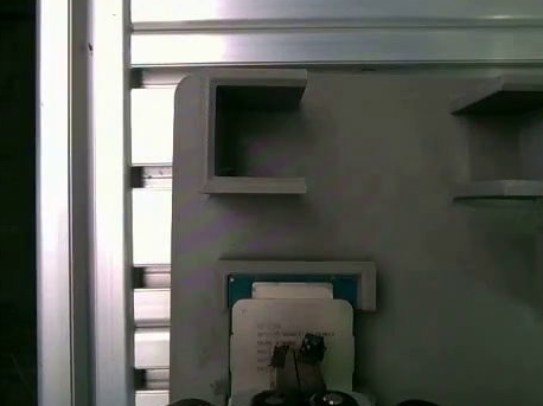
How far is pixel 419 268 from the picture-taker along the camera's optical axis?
18.3cm

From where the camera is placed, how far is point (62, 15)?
183 mm

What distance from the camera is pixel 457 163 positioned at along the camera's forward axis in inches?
7.20

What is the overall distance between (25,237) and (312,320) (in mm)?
988

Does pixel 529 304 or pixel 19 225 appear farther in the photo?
pixel 19 225

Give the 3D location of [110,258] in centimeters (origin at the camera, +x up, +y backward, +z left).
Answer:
(-2.2, -18.6, 6.4)

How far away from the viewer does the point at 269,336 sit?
16.6cm

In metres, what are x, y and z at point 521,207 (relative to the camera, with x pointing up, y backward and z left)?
(-0.002, -0.184, -0.097)

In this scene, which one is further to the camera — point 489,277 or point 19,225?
point 19,225

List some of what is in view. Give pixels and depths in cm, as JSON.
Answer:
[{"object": "grey fixture plate", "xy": [421, 247], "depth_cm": 18.3}]

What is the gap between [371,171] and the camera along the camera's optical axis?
0.182 m

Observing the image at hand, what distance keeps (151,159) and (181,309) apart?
0.060 m

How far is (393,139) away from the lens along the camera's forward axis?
0.182 m

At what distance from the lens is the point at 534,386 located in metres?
0.185

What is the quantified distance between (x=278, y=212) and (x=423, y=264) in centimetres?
6.0

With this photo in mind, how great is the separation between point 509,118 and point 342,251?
8.4cm

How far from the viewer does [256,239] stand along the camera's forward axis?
0.182 metres
